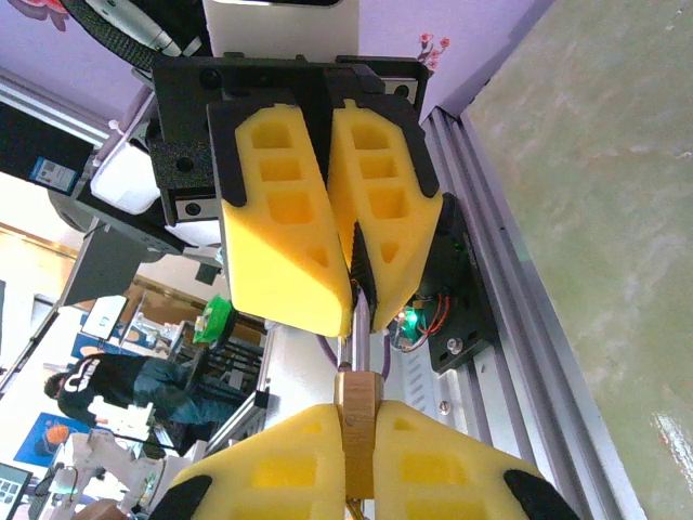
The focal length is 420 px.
- What is the depth value of the surface at [625, 469] in cm?
= 21.2
- What is the distance between the camera and the surface at [325, 154] in cm?
= 14.9
- Which has the lower depth value, the surface at [443, 27] or the surface at [627, 94]?
= surface at [627, 94]
- For the log: distance between the surface at [152, 339] and the surface at [627, 94] in cm?
= 327.7
- is the surface at [152, 339] more distant from the lens than the surface at [89, 276]
= Yes
- How far does the camera sit from the surface at [572, 367] in cm?
= 26.9
- Now find how far the surface at [89, 276] is from the surface at [625, 469]. I need it in cm.
= 93.4
